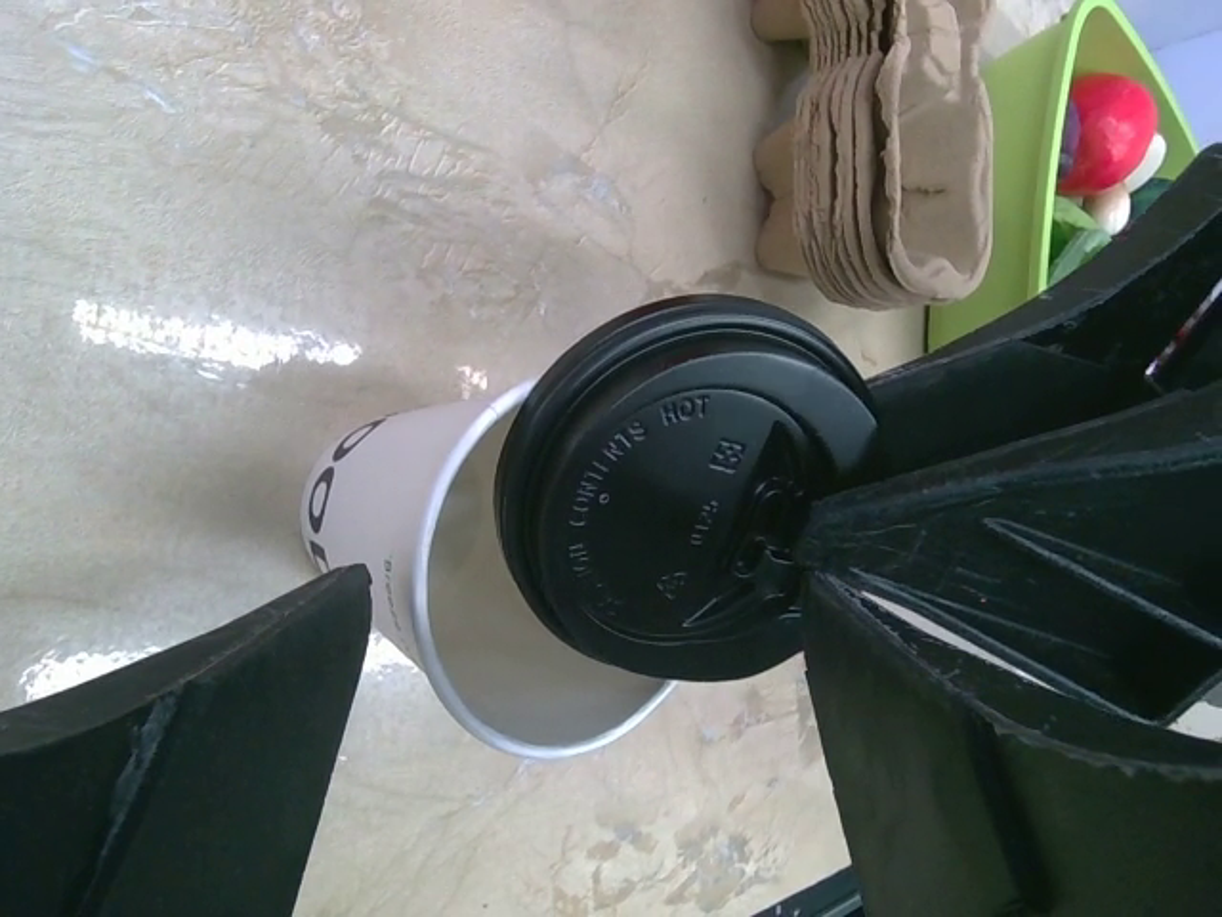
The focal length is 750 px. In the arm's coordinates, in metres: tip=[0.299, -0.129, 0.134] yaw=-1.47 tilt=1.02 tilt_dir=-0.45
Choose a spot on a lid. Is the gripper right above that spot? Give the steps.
Lid: at (669, 457)
Where the gripper would land: (577, 586)
Error right in the image ≈ 0.012 m
Error up in the image ≈ 0.026 m
Image right, in the arm's axes = (cos(yaw), sin(yaw)) = (cos(-1.47), sin(-1.47)) = (0.101, -0.995)
Image up, in the arm's axes = (-sin(yaw), cos(yaw)) = (0.995, 0.101)
Move = error right × image right + error up × image up = 0.012 × (0.101, -0.995) + 0.026 × (0.995, 0.101) = (0.027, -0.009) m
Goal = tip + move = (0.299, -0.129) + (0.027, -0.009) = (0.326, -0.138) m
Distance to move = √(0.027² + (-0.009)²) = 0.028 m
Lined up (within 0.02 m)? 0.028 ≥ 0.02, so no
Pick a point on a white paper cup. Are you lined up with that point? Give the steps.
White paper cup: at (396, 505)
Where the gripper would land: (577, 586)
Error right in the image ≈ -0.025 m
Error up in the image ≈ 0.017 m
Image right, in the arm's axes = (cos(yaw), sin(yaw)) = (cos(-1.47), sin(-1.47)) = (0.101, -0.995)
Image up, in the arm's axes = (-sin(yaw), cos(yaw)) = (0.995, 0.101)
Move = error right × image right + error up × image up = -0.025 × (0.101, -0.995) + 0.017 × (0.995, 0.101) = (0.014, 0.027) m
Goal = tip + move = (0.299, -0.129) + (0.014, 0.027) = (0.313, -0.102) m
Distance to move = √(0.014² + 0.027²) = 0.030 m
Lined up (within 0.02 m)? 0.030 ≥ 0.02, so no
